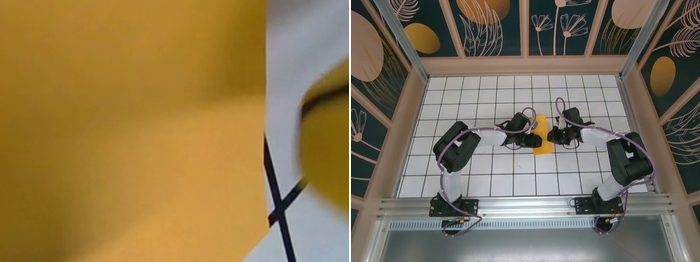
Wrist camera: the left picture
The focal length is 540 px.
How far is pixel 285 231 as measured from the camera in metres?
0.173

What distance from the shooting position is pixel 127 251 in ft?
0.396

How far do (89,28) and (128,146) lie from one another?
2.8 centimetres

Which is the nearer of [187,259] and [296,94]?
[187,259]

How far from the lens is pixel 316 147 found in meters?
0.094

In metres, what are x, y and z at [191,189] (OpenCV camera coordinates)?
(0.004, 0.014, 0.136)

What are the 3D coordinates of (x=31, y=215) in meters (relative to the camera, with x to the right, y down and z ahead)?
(-0.027, 0.016, 0.099)

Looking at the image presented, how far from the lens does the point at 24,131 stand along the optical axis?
91 mm

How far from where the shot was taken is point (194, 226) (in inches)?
5.42

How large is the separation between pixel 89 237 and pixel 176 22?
52 mm

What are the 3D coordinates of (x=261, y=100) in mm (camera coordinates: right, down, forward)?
(24, -9, 156)

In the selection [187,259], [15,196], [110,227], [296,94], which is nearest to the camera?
[15,196]

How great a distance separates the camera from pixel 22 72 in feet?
0.292

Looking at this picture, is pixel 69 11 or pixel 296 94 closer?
pixel 69 11

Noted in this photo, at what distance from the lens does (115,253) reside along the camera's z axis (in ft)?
0.386

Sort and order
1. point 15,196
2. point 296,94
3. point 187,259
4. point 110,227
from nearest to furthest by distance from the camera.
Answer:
point 15,196, point 110,227, point 187,259, point 296,94

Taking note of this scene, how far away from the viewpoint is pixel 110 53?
105 millimetres

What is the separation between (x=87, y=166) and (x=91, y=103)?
0.042 feet

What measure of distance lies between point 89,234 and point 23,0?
0.165 ft

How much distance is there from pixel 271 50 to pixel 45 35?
0.268 feet

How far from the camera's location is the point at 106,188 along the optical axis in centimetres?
11.2

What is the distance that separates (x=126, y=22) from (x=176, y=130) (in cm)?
3.1
